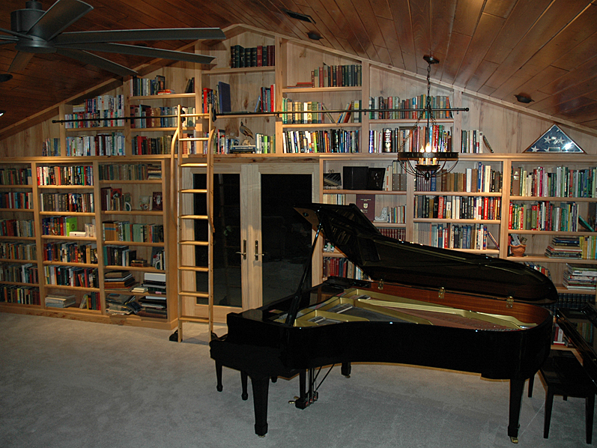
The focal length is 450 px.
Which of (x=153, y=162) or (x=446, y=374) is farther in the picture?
(x=153, y=162)

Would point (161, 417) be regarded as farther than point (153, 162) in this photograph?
No

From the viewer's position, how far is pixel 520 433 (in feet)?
10.8

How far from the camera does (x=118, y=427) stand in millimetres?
3334

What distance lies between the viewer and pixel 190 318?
5.21 meters

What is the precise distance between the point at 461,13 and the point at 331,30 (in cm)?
177

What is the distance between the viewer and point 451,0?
6.91 feet

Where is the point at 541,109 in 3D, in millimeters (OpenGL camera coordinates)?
(2150, 1016, -4076)

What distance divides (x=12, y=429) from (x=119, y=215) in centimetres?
312

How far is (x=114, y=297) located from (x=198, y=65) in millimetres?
2999

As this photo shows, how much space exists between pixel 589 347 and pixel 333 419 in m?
1.81

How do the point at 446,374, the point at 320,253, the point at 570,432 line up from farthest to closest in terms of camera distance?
the point at 320,253
the point at 446,374
the point at 570,432

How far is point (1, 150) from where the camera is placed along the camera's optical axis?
603 cm

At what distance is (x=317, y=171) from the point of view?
16.5 ft

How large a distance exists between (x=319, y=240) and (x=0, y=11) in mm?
3420

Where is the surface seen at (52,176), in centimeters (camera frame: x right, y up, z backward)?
(-314, 61, -573)

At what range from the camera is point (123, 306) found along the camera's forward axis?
5567mm

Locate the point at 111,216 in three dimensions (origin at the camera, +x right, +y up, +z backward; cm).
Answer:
(-243, 10, -584)

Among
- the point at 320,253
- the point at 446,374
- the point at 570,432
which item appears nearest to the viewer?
the point at 570,432

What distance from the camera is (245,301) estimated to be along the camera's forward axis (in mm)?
5392

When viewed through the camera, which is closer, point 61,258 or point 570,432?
point 570,432

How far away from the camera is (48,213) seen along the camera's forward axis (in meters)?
5.76

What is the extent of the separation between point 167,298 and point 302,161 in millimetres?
2281
